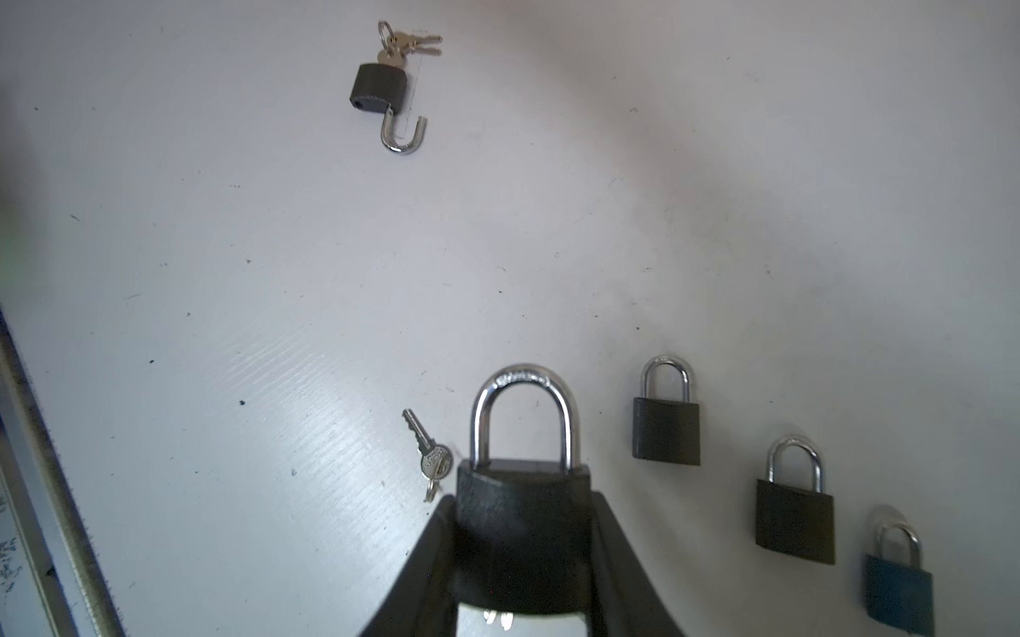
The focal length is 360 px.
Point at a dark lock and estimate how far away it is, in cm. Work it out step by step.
Location: (665, 433)
Edge pixels: (632, 410), (699, 410)
Apparent size = 699 - 632 = 67 px
Actual size ~ 3.4 cm
Distance = focal length * actual size / apparent size = 360 * 3.4 / 67 = 18.3 cm
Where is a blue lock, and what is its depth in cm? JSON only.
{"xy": [897, 599], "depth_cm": 16.0}
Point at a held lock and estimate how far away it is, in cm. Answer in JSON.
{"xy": [521, 551], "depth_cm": 7.8}
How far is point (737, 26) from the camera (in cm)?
26.1
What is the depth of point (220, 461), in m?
0.20
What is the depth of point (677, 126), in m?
0.24
